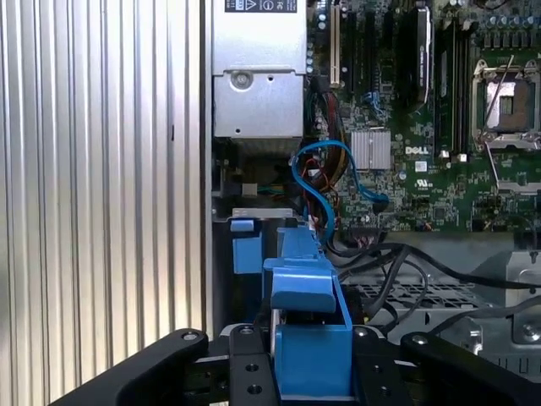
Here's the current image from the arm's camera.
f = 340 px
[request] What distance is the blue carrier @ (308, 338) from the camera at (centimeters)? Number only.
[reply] 10.6
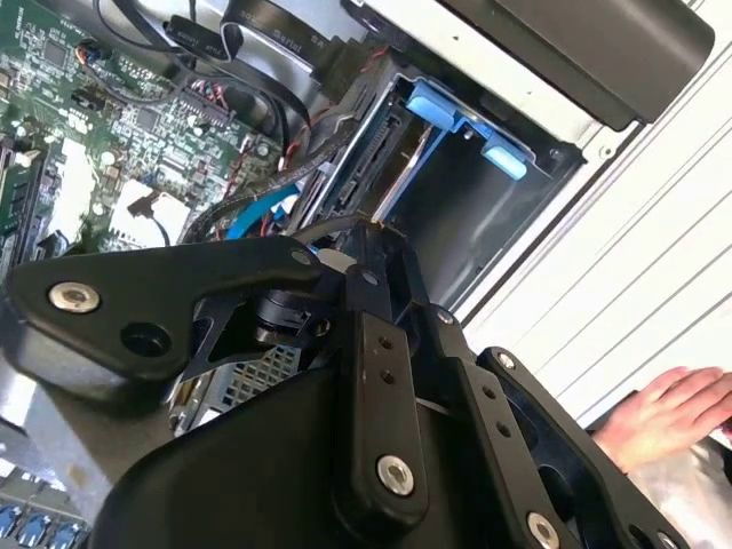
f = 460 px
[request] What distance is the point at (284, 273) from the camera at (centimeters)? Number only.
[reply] 10.5
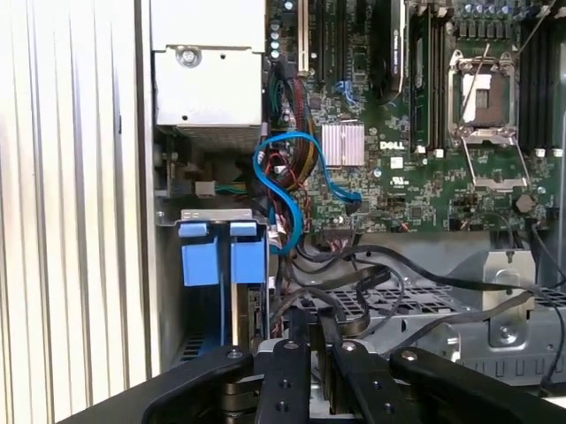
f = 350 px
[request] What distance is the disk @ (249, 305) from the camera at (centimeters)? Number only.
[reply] 23.0
